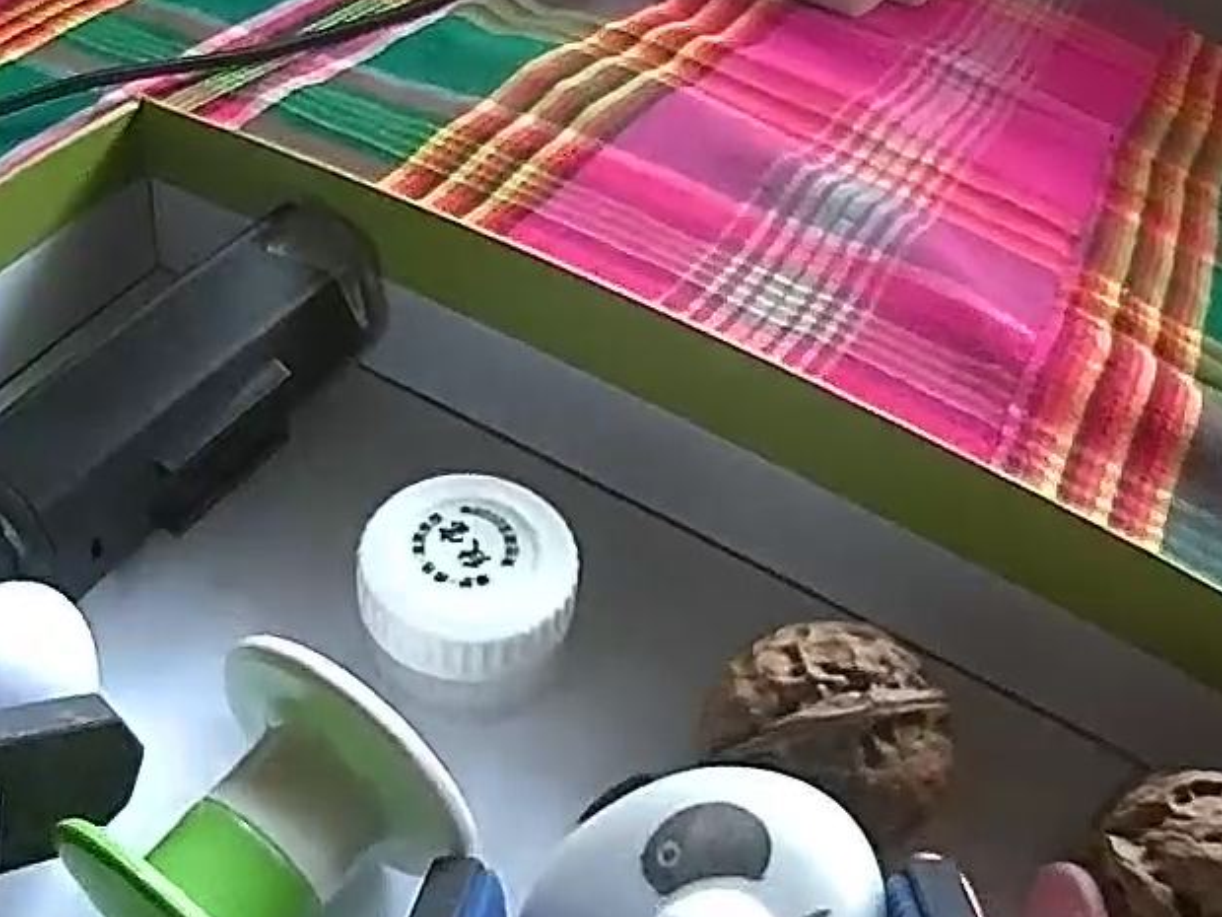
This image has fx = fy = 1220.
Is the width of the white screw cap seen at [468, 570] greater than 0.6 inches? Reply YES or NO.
YES
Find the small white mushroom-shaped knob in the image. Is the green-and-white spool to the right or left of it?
right
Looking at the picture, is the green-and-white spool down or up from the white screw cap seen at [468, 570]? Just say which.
down
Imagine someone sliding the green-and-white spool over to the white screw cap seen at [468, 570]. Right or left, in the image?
right
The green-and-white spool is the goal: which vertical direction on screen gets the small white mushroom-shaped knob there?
down
